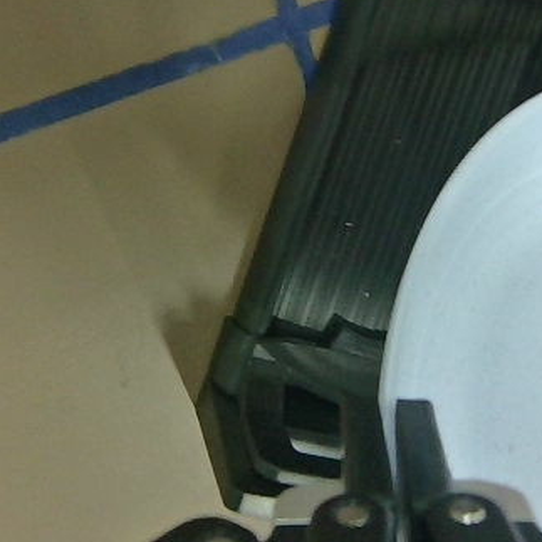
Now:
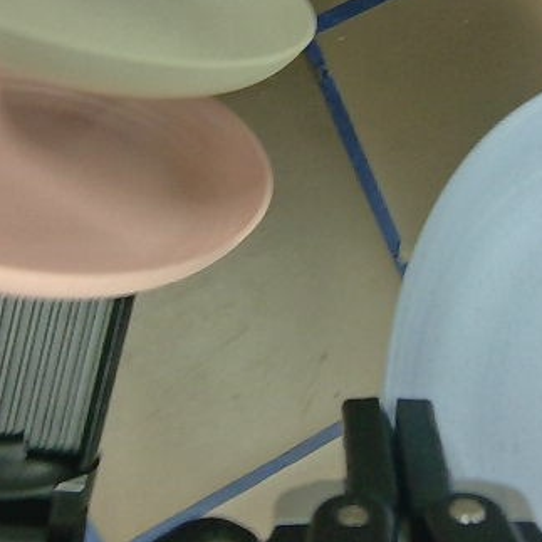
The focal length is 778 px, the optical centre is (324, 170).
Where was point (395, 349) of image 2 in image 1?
moved
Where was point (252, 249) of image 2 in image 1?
out of view
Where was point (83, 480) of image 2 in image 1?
hidden
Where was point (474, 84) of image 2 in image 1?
out of view
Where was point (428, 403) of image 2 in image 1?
on the gripper
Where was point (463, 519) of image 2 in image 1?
on the gripper
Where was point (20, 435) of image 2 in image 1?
hidden
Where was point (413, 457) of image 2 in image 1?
on the gripper
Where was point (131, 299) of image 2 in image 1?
out of view
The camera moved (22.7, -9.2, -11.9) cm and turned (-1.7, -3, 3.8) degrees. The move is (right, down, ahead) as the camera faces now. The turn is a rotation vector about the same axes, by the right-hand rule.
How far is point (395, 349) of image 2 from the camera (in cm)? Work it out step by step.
Same point in image 1: it moved, so can't triangulate
Depth by eye ≈ 17.4 cm
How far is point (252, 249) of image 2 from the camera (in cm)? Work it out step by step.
Same point in image 1: out of view, so can't triangulate
Depth by eye ≈ 47.0 cm
